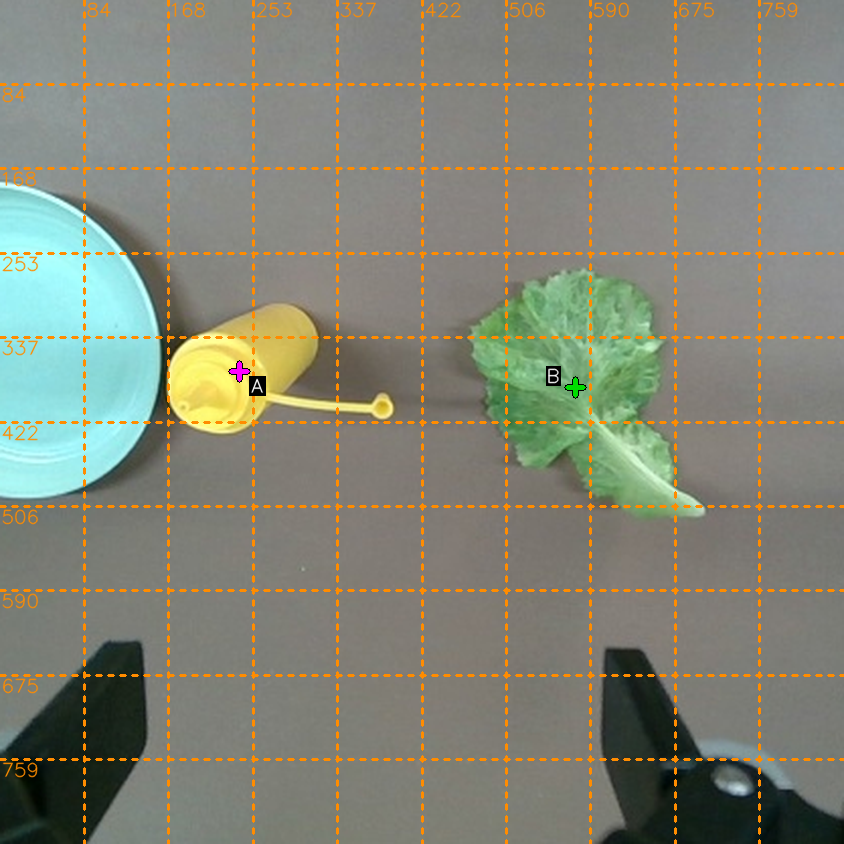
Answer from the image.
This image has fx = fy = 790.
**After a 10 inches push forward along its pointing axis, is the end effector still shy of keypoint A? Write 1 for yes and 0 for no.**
0

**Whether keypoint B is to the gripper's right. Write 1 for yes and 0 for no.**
1

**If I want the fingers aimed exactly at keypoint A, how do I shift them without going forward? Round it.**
left 3 inches, up 2 inches

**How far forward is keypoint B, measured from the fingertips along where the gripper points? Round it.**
12 inches

